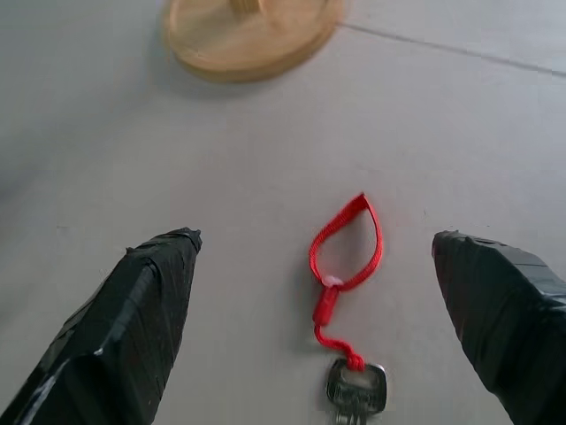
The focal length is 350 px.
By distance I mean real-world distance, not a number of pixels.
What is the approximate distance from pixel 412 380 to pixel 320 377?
4.1cm

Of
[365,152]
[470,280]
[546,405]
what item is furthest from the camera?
[365,152]

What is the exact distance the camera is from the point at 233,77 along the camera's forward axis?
0.793 ft

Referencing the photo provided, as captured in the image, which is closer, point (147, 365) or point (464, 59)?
point (147, 365)

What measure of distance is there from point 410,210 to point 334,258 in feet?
0.157

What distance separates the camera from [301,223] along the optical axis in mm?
192

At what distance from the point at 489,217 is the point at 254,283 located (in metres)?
0.125

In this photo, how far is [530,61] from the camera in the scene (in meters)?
0.207

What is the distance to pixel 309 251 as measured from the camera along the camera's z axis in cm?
18.1

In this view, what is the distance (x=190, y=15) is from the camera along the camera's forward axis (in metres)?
0.261

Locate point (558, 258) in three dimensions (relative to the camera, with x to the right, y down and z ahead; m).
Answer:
(0.131, 0.021, 0.160)

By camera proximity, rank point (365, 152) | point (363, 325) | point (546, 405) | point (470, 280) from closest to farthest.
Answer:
point (546, 405)
point (470, 280)
point (363, 325)
point (365, 152)

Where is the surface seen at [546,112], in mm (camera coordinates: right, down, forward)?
(150, -56, 192)

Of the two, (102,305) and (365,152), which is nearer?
(102,305)

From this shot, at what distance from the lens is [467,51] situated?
21.8 centimetres

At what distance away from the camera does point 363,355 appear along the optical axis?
161 millimetres

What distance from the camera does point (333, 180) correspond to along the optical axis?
199 mm

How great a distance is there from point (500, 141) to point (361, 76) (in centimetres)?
9.1

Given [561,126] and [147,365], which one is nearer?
[147,365]

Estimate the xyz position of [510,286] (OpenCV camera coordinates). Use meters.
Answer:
(0.046, 0.015, 0.068)

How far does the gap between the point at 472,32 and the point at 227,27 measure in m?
0.165

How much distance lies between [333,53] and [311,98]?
41 mm

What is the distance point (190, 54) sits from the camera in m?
0.247
